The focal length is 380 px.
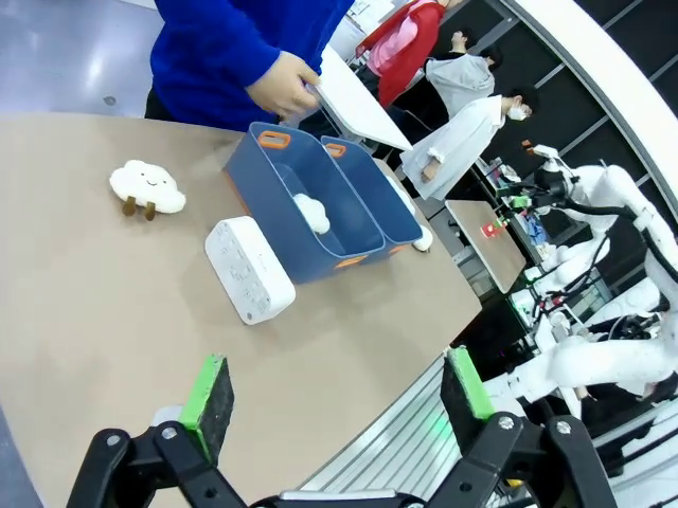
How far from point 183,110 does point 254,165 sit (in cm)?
25.2

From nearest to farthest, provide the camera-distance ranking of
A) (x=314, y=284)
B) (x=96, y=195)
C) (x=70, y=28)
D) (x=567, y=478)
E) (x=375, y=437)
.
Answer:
(x=567, y=478)
(x=96, y=195)
(x=314, y=284)
(x=375, y=437)
(x=70, y=28)

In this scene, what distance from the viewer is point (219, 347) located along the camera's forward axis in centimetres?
44.3

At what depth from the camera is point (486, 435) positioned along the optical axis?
0.295ft

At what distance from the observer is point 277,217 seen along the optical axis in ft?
1.902

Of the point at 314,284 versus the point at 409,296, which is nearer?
the point at 314,284

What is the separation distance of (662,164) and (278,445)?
172.71 inches

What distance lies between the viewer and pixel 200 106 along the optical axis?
687 mm

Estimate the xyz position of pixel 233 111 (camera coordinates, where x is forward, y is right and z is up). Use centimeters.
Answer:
(73.0, -21.6, 30.4)

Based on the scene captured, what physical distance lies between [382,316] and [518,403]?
51.8 centimetres

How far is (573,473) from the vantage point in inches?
2.85

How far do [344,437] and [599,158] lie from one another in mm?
4317

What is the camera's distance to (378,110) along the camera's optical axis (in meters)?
1.733

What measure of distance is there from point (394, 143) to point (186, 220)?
4.156 feet

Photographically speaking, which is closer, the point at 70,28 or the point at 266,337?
the point at 266,337

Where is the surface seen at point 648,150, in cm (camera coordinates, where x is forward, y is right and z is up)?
(294.0, 321.9, 113.3)

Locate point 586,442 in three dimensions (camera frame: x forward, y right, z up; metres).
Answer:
(0.082, 0.069, -0.051)

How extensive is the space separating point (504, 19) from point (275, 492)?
4.774 m

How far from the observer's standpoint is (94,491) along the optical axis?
66 mm

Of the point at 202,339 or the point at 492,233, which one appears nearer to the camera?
the point at 202,339

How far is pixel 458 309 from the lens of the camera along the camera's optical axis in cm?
101.2

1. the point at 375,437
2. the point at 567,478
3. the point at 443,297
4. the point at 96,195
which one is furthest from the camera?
the point at 443,297

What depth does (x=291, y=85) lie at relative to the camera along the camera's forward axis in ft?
1.708
